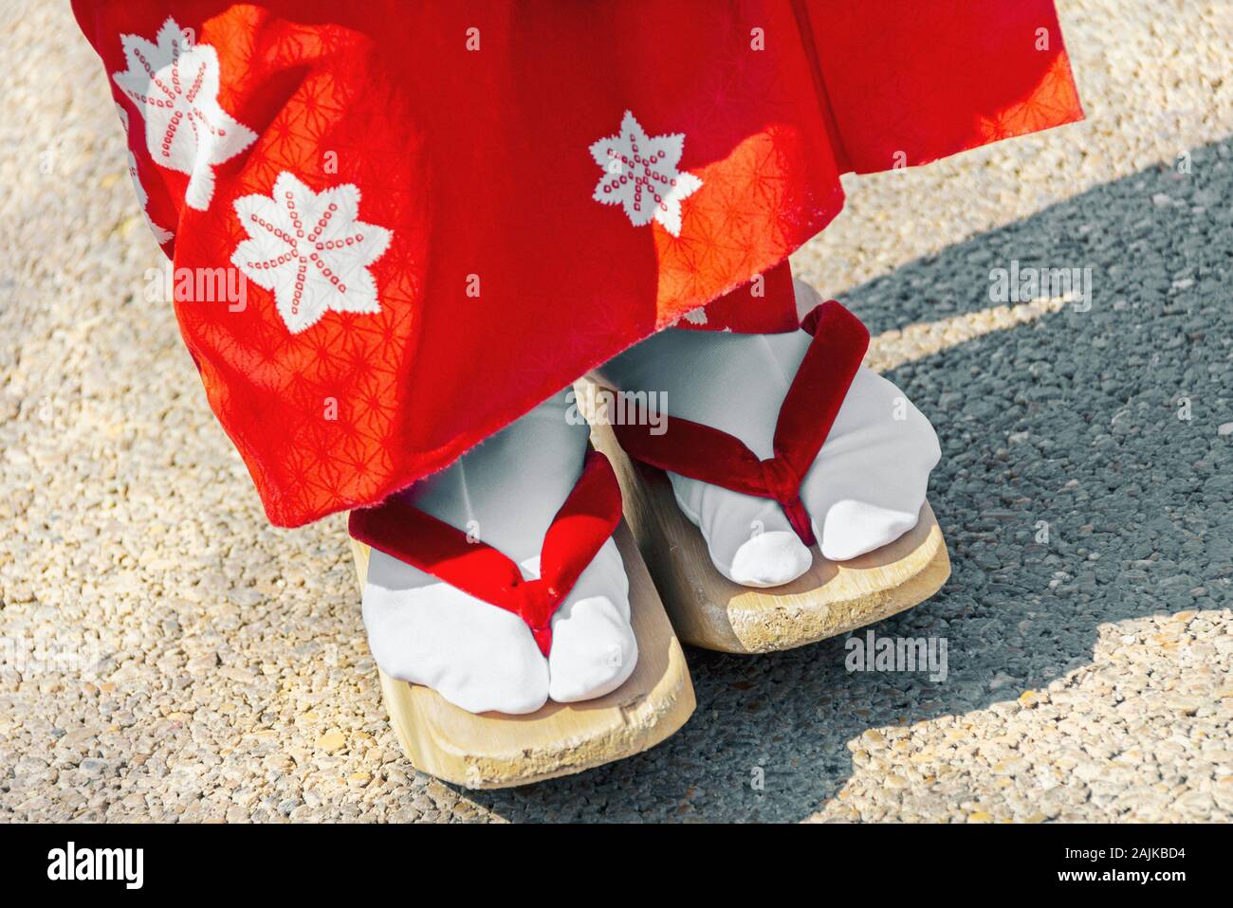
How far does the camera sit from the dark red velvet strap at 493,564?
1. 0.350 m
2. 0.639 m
2. 0.639 m
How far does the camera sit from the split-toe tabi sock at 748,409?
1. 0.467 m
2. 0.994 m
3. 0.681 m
3. 0.681 m
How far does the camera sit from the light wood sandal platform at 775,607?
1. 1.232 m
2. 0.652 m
2. 0.652 m
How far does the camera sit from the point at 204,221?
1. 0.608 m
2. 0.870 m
1. 0.608 m
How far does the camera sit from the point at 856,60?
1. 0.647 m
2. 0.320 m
1. 0.647 m
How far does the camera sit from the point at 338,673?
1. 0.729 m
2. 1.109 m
1. 0.729 m
